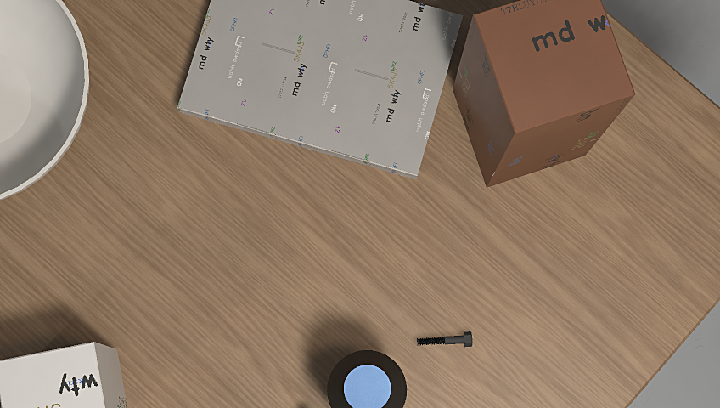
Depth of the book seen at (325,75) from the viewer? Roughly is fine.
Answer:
108 centimeters.
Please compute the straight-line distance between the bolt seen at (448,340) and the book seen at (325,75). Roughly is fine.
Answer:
21 centimeters.
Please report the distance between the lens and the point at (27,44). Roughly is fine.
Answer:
109 centimeters.
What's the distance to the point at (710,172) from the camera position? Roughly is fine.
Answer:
109 centimeters.
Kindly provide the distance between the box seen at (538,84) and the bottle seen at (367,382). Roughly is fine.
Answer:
22 centimeters.
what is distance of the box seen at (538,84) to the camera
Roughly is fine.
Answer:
89 centimeters.
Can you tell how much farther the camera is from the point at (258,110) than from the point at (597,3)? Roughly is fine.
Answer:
18 centimeters.
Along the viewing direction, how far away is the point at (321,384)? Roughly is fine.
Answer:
106 centimeters.
